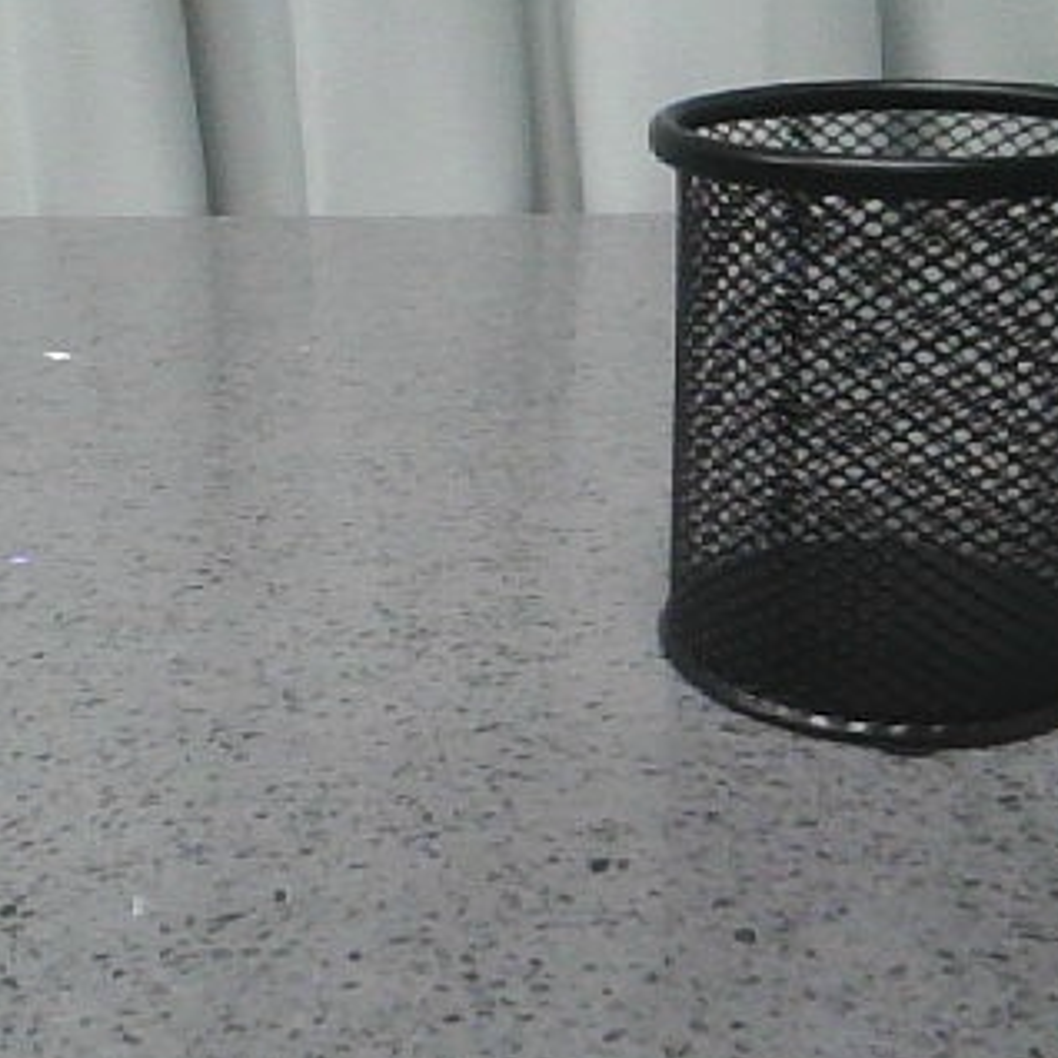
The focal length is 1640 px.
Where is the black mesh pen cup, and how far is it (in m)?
(913, 390), 0.249 m
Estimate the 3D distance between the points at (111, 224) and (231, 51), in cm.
9.4
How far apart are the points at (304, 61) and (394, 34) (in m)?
0.041
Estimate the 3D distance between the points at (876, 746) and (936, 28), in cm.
51.2
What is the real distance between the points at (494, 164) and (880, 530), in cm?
45.0
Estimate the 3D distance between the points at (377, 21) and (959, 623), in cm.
46.2
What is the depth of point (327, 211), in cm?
67.8
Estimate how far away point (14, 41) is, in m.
0.684
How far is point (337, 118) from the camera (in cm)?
65.7
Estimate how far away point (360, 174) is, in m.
0.666
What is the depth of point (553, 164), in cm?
71.9
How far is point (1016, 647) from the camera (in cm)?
26.6
